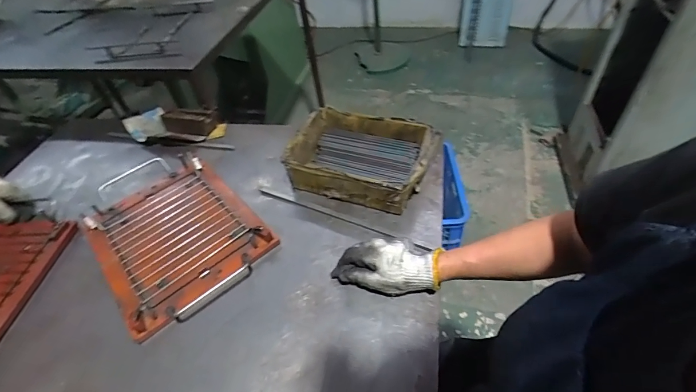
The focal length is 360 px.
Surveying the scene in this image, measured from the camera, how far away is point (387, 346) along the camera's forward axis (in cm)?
48.4

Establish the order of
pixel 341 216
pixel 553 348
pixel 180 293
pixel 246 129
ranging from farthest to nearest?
pixel 246 129
pixel 341 216
pixel 180 293
pixel 553 348

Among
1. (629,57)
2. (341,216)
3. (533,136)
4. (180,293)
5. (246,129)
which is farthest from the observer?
(533,136)

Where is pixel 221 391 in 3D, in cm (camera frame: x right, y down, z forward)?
(-16.3, 25.1, 46.0)

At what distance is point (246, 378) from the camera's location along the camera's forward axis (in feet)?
1.534

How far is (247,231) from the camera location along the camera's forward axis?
0.607m

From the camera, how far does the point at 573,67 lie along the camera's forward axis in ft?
7.375

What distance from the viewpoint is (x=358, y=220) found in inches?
24.59

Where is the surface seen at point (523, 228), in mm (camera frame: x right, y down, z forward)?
(227, 42, 464)

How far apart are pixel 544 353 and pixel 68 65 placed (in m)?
1.137

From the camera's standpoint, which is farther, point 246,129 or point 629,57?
point 629,57

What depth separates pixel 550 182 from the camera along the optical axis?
4.966 feet

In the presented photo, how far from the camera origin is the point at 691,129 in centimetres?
108.4

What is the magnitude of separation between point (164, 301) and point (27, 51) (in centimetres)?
95.8

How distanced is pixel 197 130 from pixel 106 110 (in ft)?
6.081

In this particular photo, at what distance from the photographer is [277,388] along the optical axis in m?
0.458

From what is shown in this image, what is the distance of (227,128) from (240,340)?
52.8cm

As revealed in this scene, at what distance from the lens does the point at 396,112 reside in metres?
2.146

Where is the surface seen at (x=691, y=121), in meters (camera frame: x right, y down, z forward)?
(1.026, -0.223, 1.071)

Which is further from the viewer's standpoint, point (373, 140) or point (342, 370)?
point (373, 140)

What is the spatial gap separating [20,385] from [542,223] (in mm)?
713

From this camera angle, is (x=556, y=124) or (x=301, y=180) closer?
(x=301, y=180)

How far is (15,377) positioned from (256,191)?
427 mm
